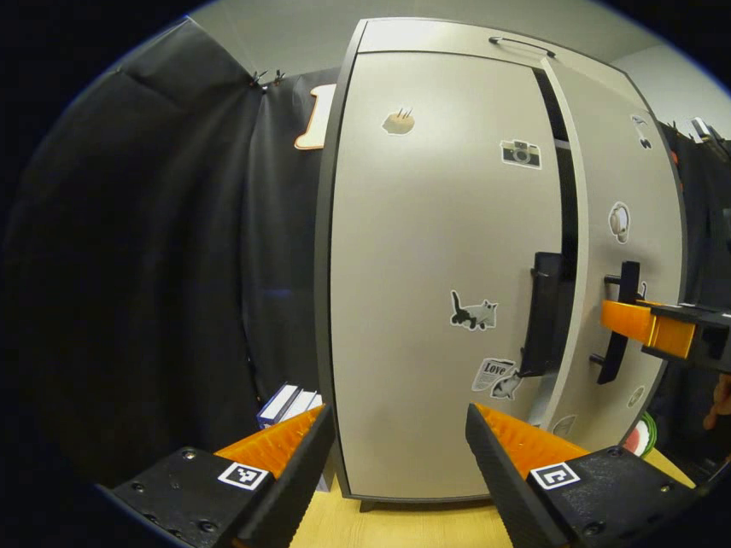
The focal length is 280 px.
Q: Which sits closer to the camera, the spot at pixel (437,295) or the spot at pixel (217,435), in this frame?
A: It's the spot at pixel (437,295).
Q: How far away does the spot at pixel (507,348) sit from the point where this was shot? Measure in centimeters.
A: About 25.6 cm.
Q: How far do you reckon the spot at pixel (217,435) is from the spot at pixel (288,480)? Measure in centimeters.
A: Close to 78.4 cm.
